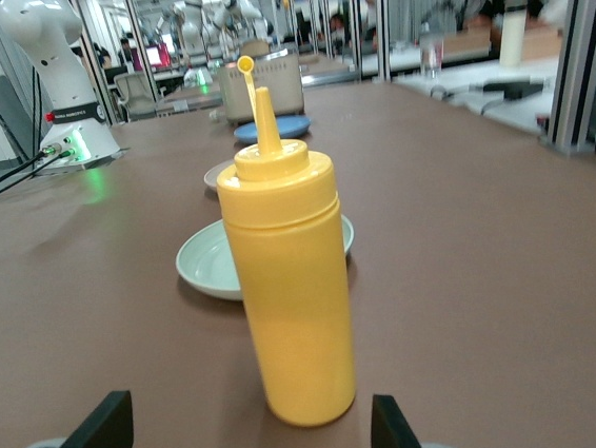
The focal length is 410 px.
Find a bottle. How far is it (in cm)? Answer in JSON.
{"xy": [278, 199], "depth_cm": 18.3}
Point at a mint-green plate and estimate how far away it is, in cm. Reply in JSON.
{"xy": [203, 260], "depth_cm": 47.2}
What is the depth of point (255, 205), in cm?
18.4
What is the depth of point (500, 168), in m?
0.612
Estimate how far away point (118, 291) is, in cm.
46.2
